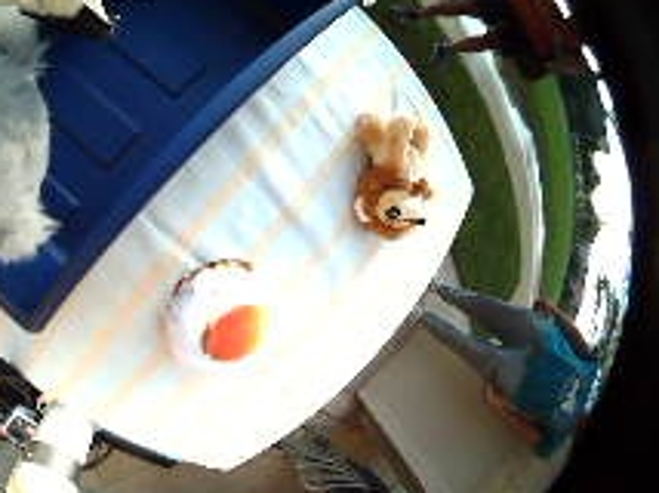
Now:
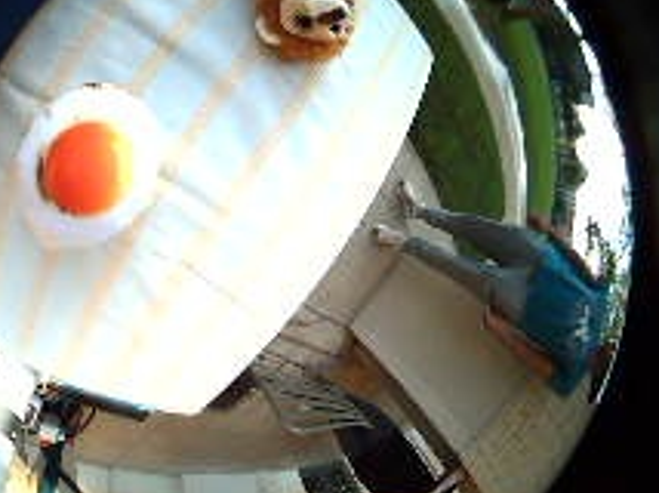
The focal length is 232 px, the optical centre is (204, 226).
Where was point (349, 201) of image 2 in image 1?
[386, 326]
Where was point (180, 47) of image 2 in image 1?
[299, 220]
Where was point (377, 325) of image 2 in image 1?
[381, 392]
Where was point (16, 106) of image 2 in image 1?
[153, 240]
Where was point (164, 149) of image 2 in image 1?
[273, 299]
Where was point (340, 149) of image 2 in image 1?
[388, 291]
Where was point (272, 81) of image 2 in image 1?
[355, 245]
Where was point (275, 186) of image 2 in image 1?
[339, 321]
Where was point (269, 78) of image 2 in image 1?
[353, 243]
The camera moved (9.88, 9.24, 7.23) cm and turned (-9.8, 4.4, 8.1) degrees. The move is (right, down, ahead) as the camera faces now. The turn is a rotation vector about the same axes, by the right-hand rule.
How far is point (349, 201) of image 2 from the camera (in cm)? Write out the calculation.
In image 1: (386, 326)
Lens distortion: too large to triangulate
Depth by eye ≈ 24.7 cm
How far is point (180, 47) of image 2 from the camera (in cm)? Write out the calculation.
In image 1: (299, 220)
Lens distortion: too large to triangulate
Depth by eye ≈ 17.0 cm
